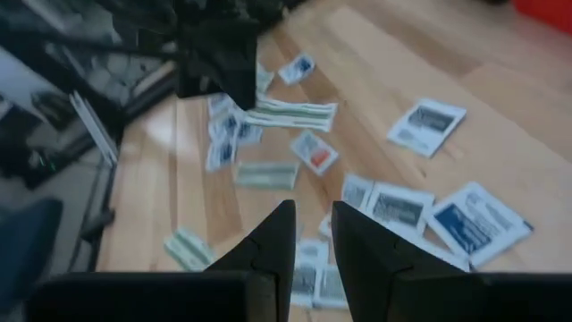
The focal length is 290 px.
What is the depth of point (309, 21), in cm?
50.2
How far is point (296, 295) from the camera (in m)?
0.241
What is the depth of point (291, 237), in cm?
8.1
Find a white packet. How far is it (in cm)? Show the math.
Location: (479, 227)
Endpoints: (452, 250), (501, 201)
Span in the image = √((501 − 452)² + (250 − 201)²) = 69 px
Physical span ≈ 5.1 cm
Depth = focal length × physical span / span in the image = 290 × 5.1 / 69 = 21.4 cm
